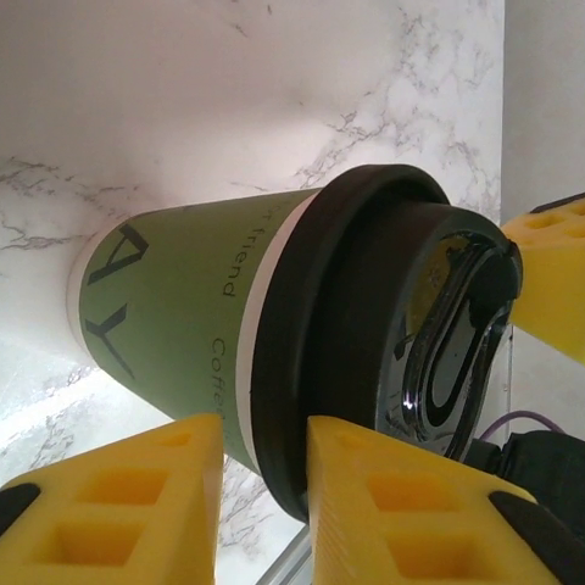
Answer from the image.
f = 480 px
Suppose the robot is aiming for the black lid at [360, 329] but is positioned above the olive-green paper cup at [183, 311] by mistake. To fix this, should it move left or right? Right.
If the gripper is at the image centre, which way, left or right, must it move in the image to get away from the olive-green paper cup at [183, 311]? Right.
